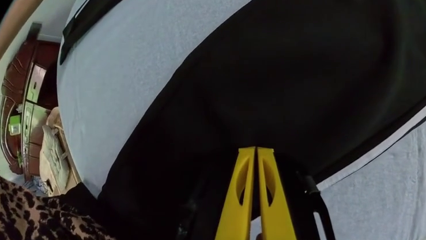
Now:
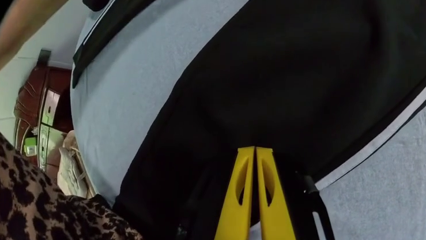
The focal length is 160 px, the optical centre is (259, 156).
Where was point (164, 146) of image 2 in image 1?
[158, 136]
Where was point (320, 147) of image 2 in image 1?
[320, 152]
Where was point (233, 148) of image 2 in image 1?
[234, 145]
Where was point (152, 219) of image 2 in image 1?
[142, 209]
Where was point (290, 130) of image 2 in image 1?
[293, 133]
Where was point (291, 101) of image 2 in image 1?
[297, 104]
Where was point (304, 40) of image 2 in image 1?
[317, 42]
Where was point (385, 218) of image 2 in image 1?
[369, 221]
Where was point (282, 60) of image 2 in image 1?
[293, 60]
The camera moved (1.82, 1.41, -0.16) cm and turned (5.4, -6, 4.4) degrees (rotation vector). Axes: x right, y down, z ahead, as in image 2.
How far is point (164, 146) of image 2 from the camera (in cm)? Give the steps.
Same point in image 1: (158, 136)
Lens distortion: too large to triangulate
Depth ≈ 18.6 cm
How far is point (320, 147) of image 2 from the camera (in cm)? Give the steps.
Same point in image 1: (320, 152)
Lens distortion: small
Without the rotation = (320, 152) rotated by (-5.4, 6, -4.4) degrees = (340, 162)
Parallax in x = 340 − 320 = 20 px
Pixels from centre = 340 − 259 = 81 px
Depth = (focal length × move right − pixels from centre × move ahead) / parallax = (160 × 1.82 − 81 × (-0.16)) / 20 = (291.2 − (-12.96)) / 20 = 304.16 / 20 = 15.2 cm
